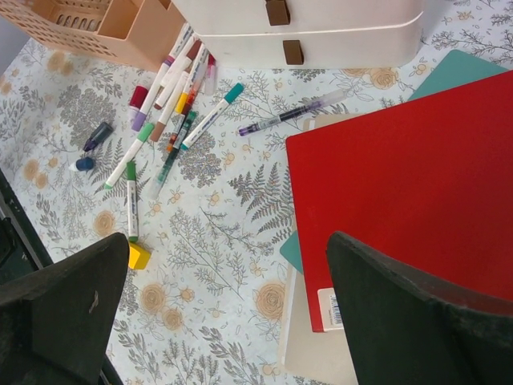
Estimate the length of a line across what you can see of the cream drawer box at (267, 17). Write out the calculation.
Actual span ≈ 25.2 cm
Edges: (184, 17), (414, 17)
Span in pixels = 414 - 184 = 230 px
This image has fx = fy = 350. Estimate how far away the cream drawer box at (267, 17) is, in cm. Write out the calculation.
Distance from the camera = focal length · actual span / span in pixels = 350 · 25.2 / 230 = 38.3 cm
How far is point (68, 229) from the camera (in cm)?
56.8
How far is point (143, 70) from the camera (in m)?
0.57
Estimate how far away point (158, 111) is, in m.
0.54
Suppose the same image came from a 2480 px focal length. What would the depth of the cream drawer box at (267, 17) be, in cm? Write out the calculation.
Distance from the camera = focal length · actual span / span in pixels = 2480 · 25.2 / 230 = 271.7 cm
